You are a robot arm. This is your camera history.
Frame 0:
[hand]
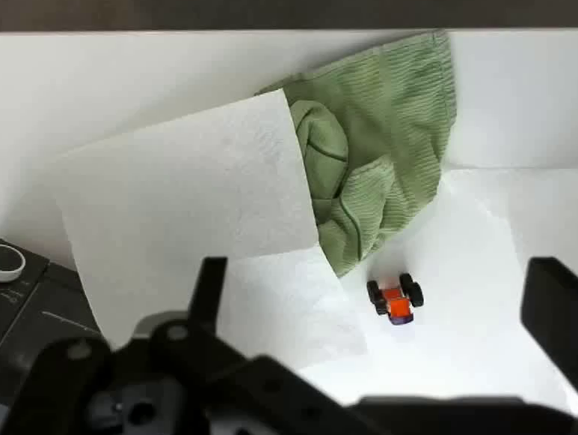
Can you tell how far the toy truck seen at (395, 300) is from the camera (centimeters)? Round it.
59
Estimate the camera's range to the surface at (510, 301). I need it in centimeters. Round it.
67
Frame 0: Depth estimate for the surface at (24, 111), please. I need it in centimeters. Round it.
56
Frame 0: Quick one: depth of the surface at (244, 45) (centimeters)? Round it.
55
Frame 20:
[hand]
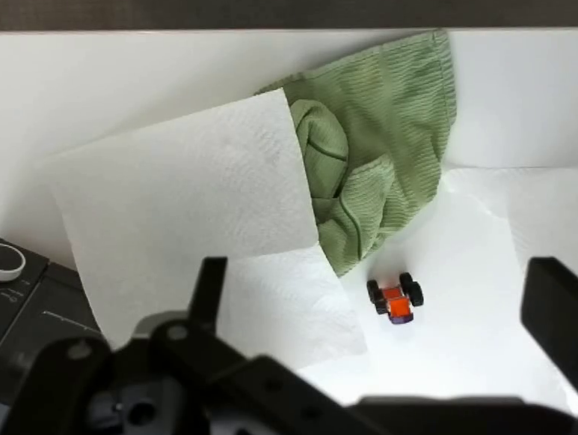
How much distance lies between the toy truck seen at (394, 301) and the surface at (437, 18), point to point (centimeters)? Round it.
100
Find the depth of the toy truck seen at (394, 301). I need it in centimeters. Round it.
59
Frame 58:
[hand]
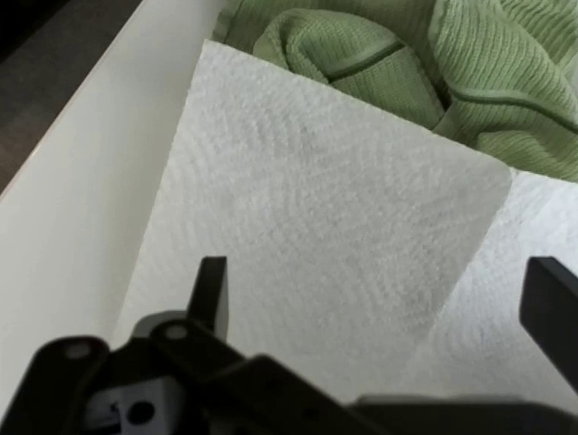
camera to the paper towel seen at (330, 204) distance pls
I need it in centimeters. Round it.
26
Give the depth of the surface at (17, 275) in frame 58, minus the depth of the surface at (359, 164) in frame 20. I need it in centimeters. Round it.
-25
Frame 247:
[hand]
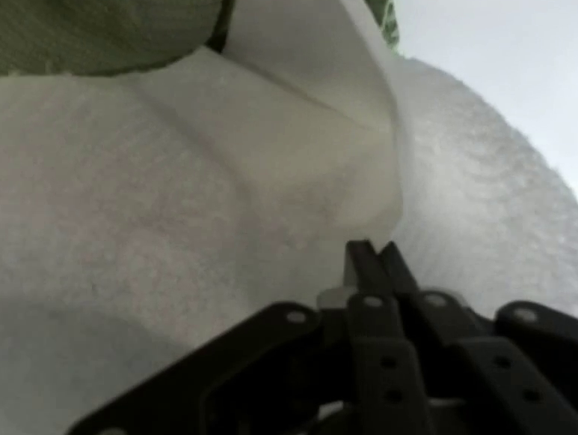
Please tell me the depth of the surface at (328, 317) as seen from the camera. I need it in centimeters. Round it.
13
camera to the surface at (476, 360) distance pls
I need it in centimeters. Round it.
10
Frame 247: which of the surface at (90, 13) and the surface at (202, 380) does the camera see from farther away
surface at (90, 13)
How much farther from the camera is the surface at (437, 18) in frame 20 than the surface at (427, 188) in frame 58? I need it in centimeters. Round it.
112
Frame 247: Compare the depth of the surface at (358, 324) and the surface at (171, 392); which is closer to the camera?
surface at (171, 392)
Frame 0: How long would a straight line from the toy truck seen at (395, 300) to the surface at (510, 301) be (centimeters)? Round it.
17
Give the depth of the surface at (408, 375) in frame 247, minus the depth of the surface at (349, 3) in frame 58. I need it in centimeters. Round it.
-20
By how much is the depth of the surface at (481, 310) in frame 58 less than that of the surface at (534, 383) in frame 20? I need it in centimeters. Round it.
44
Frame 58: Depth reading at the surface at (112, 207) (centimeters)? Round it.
32
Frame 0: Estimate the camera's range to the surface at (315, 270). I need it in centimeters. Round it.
55
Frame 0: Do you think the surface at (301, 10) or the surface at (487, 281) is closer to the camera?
surface at (487, 281)
